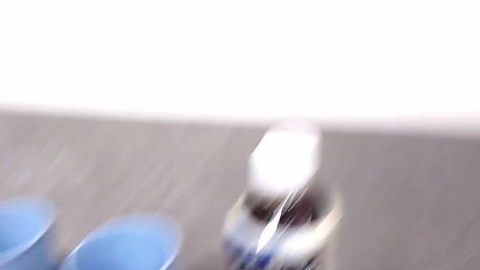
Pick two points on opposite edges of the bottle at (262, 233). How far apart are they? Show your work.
Real size ≈ 6.1 cm
Edges: (223, 230), (333, 240)
Size in the image = √((333 - 223)² + (240 - 230)²) = 110 px
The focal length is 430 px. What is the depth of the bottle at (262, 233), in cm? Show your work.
Depth = focal length × real size / size in the image = 430 × 6.1 / 110 = 23.8 cm
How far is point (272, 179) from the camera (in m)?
0.222
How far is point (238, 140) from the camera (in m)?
0.732
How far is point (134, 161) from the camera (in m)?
0.702
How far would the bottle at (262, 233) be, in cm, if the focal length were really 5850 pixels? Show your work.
Depth = focal length × real size / size in the image = 5850 × 6.1 / 110 = 324.4 cm
